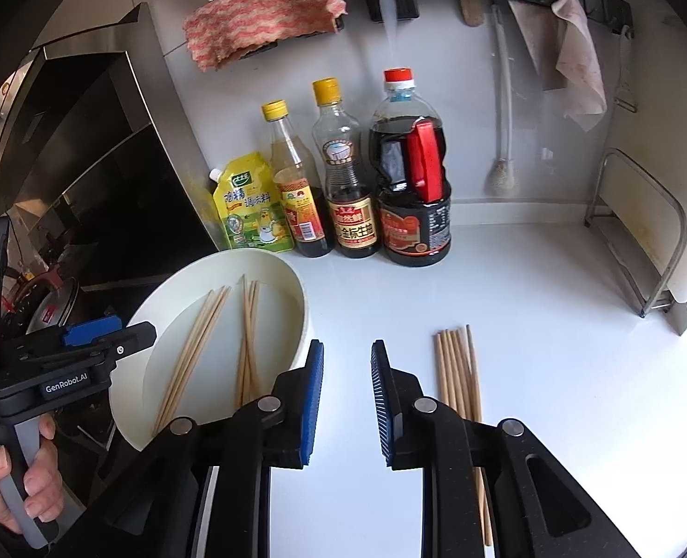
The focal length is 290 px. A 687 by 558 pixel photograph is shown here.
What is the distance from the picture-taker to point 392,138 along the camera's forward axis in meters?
0.285

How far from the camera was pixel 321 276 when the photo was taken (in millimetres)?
425

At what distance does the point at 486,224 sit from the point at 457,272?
0.427 ft

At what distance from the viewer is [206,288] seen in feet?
1.340

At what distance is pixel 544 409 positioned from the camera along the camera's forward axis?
214 mm

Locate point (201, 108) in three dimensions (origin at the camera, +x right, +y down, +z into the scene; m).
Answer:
(-0.227, -0.275, 0.357)

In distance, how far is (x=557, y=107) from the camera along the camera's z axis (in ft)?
0.898

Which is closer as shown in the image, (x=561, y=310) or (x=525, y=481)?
(x=525, y=481)

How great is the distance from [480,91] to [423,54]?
0.093 meters

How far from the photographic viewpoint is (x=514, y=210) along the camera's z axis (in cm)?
40.3

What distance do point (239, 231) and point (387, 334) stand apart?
316 mm

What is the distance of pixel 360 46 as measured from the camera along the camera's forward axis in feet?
0.928

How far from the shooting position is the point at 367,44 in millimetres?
280

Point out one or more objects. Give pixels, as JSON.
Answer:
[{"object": "grey handle", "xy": [20, 475]}]

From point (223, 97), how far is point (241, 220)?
0.709 feet

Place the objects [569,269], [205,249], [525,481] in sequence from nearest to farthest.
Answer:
[525,481]
[569,269]
[205,249]

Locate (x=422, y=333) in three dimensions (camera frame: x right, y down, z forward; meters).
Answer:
(0.091, 0.063, 0.319)

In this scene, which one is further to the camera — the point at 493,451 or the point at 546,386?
the point at 546,386
